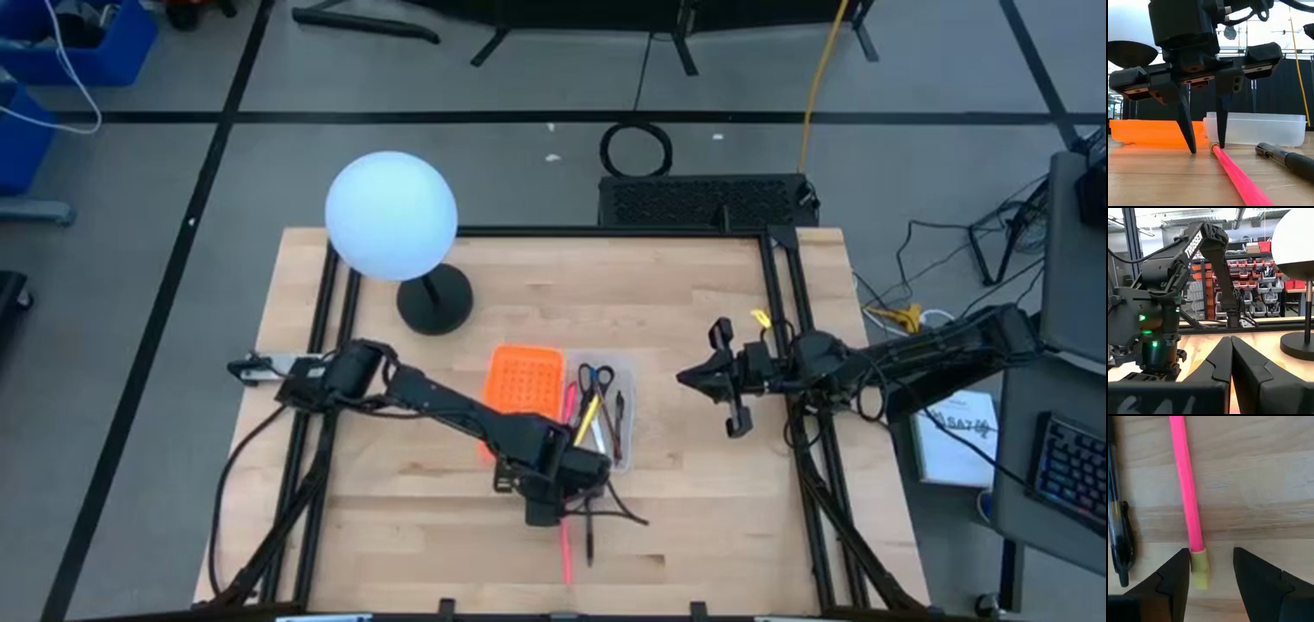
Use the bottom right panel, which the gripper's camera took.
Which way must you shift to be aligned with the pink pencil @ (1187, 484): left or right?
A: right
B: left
B
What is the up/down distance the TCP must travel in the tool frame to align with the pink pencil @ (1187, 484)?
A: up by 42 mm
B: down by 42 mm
A
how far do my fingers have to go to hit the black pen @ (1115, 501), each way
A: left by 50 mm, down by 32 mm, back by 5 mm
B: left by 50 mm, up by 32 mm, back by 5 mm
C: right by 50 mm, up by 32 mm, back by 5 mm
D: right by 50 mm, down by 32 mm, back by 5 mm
B
